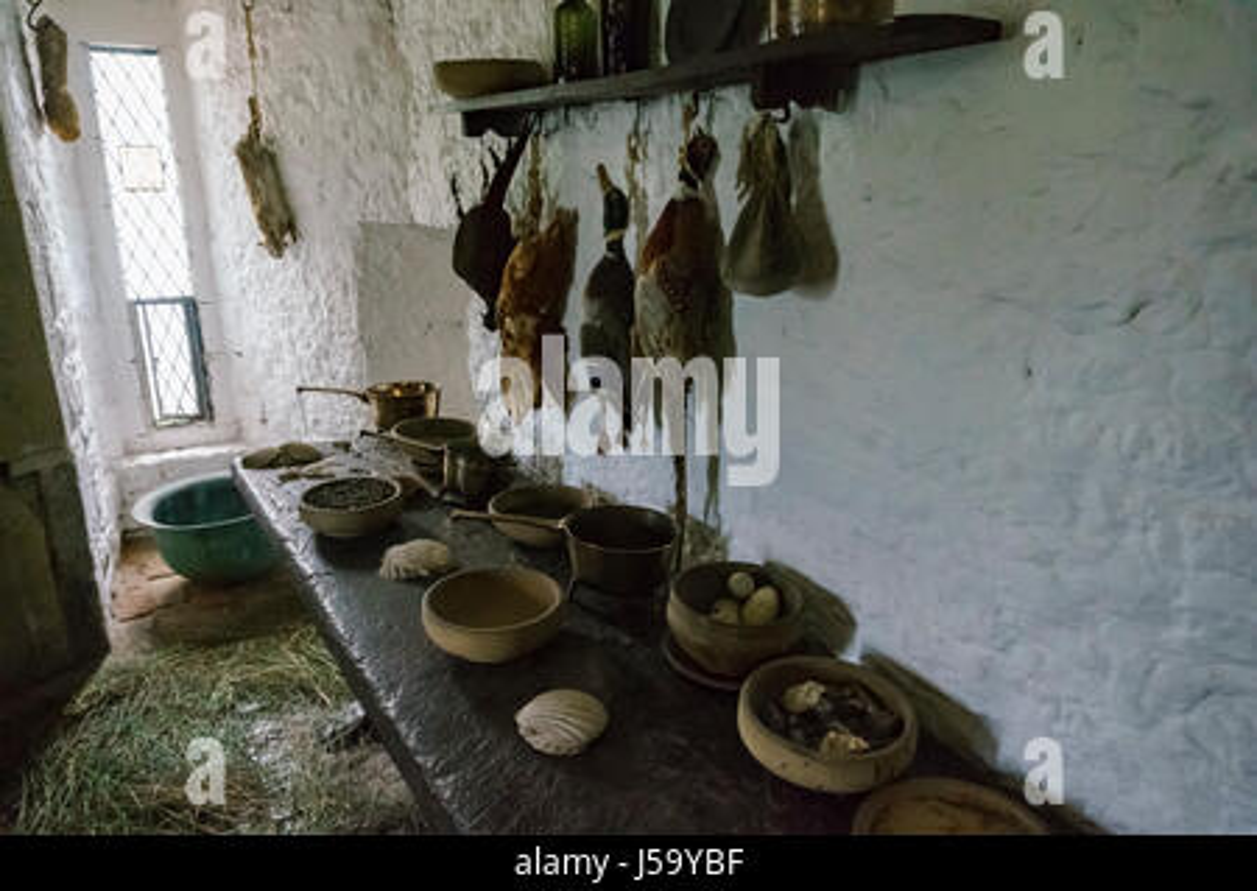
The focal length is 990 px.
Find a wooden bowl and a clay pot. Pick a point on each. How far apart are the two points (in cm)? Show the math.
Wooden bowl: pixel (942, 811), depth ≈ 132.4 cm
Clay pot: pixel (805, 758), depth ≈ 133.0 cm
Difference across the image ≈ 19.5 cm
Depth difference = 133.0 - 132.4 = 0.6 cm
Distance = √(difference across the image² + depth difference²) = √(19.5² + 0.6²) = 19.5 cm
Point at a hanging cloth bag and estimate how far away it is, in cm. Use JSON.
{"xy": [763, 216], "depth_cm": 152.8}
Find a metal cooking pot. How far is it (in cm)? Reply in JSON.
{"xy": [610, 546], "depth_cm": 196.6}
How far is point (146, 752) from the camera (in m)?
2.48
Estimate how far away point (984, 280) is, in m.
1.31
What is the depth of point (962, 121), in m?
1.31
